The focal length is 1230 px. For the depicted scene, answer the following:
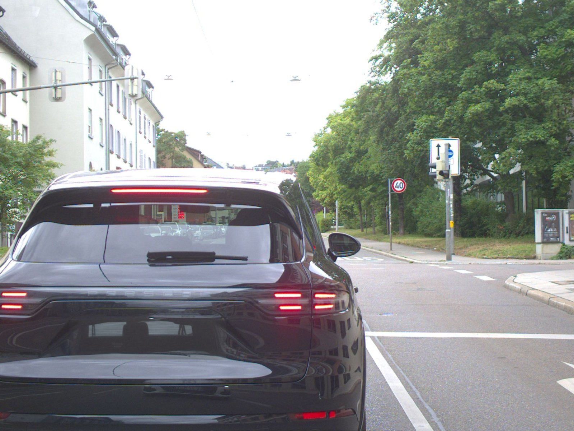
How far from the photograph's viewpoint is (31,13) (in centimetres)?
6873

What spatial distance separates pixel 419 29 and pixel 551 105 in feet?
36.0

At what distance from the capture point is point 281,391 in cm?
531

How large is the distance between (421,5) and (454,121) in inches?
214

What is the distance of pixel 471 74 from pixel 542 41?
271cm

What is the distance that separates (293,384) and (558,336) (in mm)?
9523

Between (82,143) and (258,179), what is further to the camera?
(82,143)

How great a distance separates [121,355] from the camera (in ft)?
17.3

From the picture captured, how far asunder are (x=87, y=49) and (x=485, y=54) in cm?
3119

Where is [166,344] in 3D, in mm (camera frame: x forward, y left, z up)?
(5286, 517, -551)

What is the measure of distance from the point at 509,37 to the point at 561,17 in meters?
2.45

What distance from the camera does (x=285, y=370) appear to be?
5.31 meters

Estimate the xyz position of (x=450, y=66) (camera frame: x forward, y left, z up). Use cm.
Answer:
(4693, -624, 563)

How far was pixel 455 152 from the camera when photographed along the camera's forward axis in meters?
41.3

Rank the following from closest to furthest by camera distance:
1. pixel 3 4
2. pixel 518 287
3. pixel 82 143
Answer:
1. pixel 518 287
2. pixel 3 4
3. pixel 82 143

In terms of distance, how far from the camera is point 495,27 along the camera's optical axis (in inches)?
1711

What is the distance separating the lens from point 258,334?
5.30 metres

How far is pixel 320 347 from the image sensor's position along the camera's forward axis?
541 centimetres

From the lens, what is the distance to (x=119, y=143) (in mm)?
77455

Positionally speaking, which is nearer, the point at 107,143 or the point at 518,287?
the point at 518,287

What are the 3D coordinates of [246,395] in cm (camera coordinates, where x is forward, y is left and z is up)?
(533, 17, -77)

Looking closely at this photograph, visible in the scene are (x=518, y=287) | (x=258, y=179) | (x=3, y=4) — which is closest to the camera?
(x=258, y=179)

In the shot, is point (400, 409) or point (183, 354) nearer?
point (183, 354)
